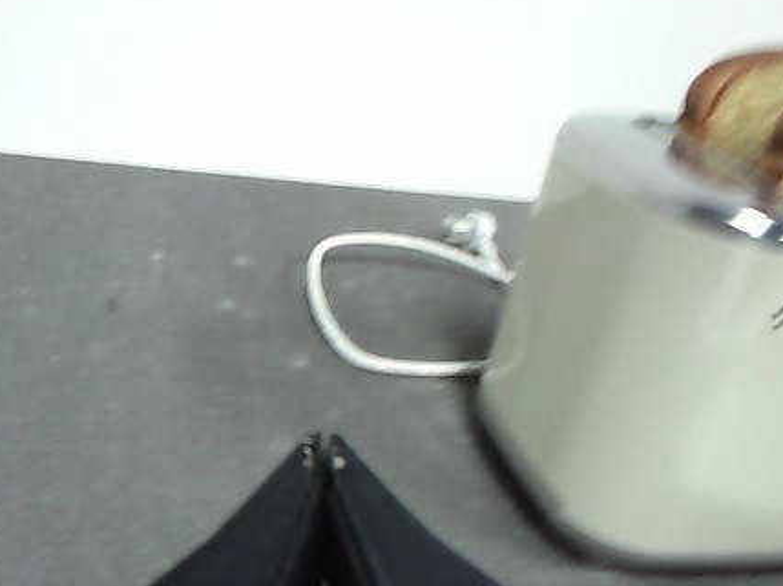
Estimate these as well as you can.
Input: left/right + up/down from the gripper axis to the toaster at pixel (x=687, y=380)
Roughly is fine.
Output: right 15 cm and down 8 cm
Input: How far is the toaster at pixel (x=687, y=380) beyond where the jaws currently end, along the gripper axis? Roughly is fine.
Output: around 19 cm
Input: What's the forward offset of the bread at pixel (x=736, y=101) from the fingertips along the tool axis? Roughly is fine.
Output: around 29 cm
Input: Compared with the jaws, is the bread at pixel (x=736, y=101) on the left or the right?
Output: right
